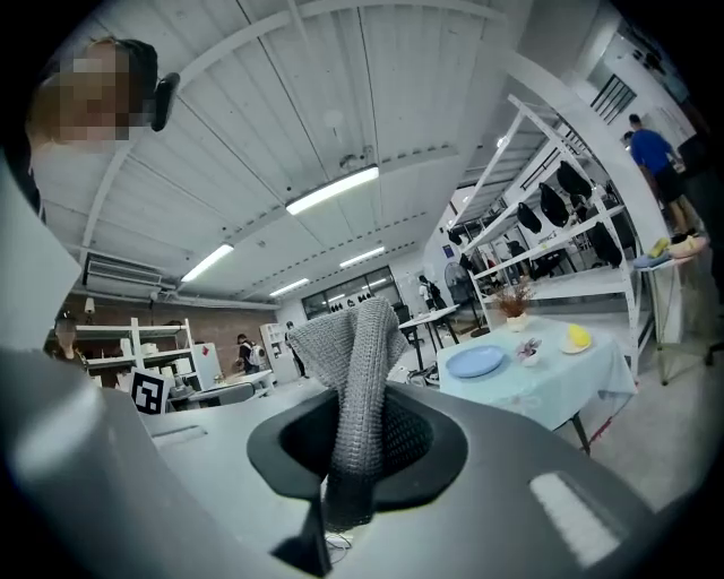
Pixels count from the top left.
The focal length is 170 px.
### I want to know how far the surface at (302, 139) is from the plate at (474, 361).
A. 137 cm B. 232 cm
B

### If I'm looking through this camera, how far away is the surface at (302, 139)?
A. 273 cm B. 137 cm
B

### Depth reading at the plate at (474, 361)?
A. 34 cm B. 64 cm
B

